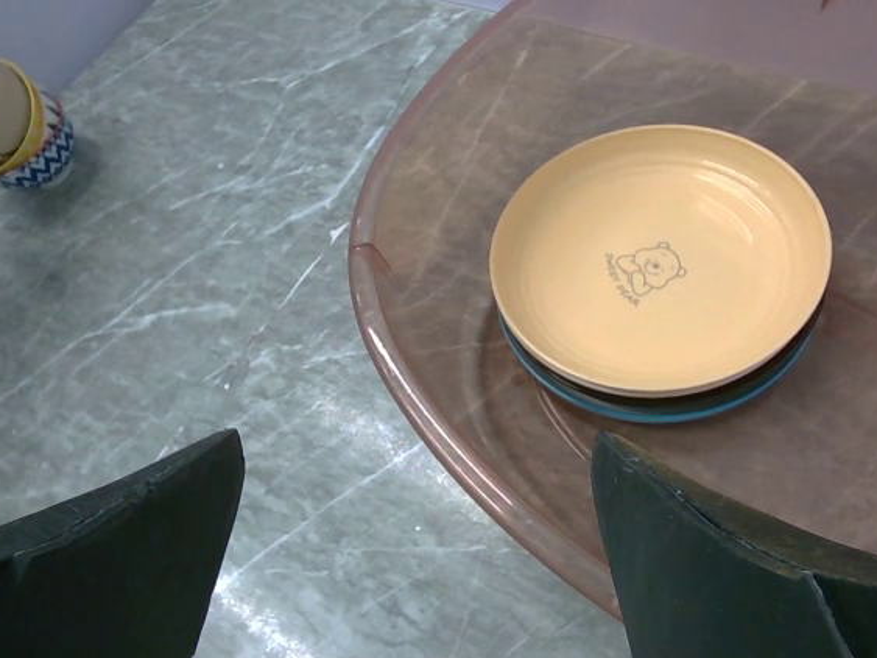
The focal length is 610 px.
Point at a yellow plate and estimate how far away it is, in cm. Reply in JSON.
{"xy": [658, 258], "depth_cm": 39.9}
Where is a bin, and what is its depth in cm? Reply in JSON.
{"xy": [440, 205], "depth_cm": 51.8}
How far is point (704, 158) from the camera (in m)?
0.410
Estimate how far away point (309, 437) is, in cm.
45.3
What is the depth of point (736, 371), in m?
0.333
